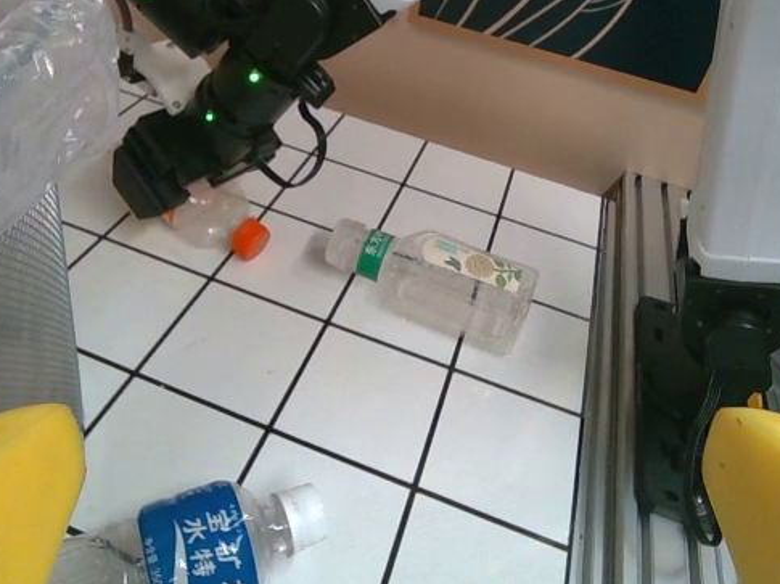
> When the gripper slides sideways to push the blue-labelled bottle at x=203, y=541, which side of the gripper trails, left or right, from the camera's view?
Right.
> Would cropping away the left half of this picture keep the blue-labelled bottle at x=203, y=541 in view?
No.
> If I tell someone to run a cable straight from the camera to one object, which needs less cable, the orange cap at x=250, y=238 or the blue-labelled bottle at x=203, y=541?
The blue-labelled bottle.
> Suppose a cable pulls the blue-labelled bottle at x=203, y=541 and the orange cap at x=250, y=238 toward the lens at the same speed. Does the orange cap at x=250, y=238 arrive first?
No.
